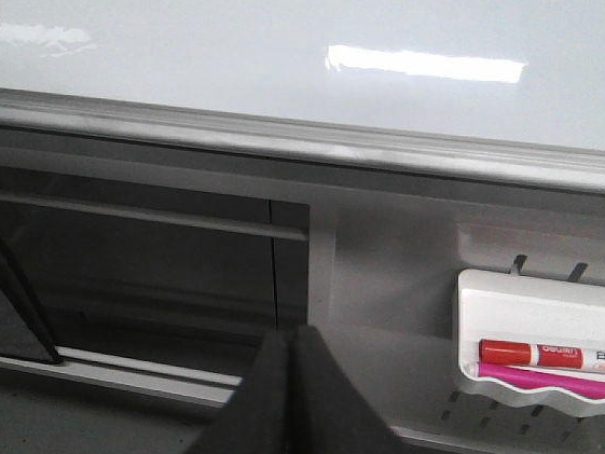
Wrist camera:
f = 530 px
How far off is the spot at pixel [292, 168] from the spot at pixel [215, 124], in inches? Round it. 2 inches
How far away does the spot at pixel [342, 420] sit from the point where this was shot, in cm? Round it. 8 centimeters
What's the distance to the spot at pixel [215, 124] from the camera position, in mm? 285 millimeters
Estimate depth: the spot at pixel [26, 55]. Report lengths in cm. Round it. 29 centimeters
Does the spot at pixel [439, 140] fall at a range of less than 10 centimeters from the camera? No
